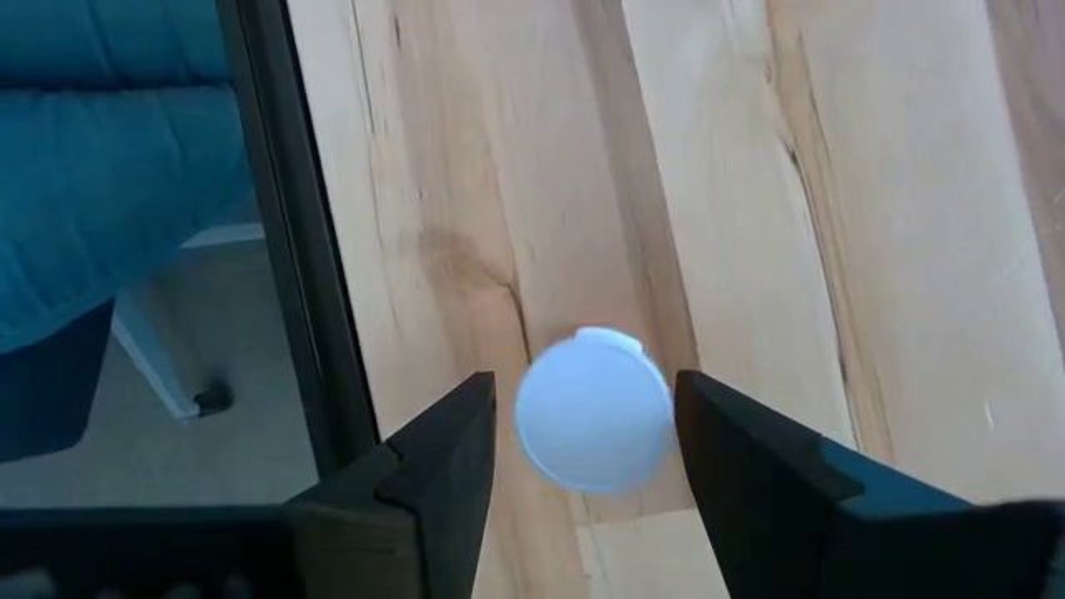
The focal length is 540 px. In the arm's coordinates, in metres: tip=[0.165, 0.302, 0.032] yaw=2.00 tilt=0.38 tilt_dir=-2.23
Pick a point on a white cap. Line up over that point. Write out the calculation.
White cap: pixel (593, 410)
Going straight down, the gripper lands at: (595, 392)
Error right in the image: about 0.000 m
Error up in the image: about -0.003 m
Image right, in the arm's axes = (cos(yaw), sin(yaw)) = (cos(2.00), sin(2.00)) = (-0.416, 0.909)
Image up, in the arm's axes = (-sin(yaw), cos(yaw)) = (-0.909, -0.416)
Move = error right * image right + error up * image up = 0.000 * (-0.416, 0.909) + (-0.003) * (-0.909, -0.416) = (0.003, 0.001) m
Goal = tip + move = (0.165, 0.302) + (0.003, 0.001) = (0.168, 0.303) m
Length of the move = sqrt(0.003^2 + 0.001^2) = 0.003 m
Lined up before the move (within 0.02 m)? 0.003 < 0.02, so yes
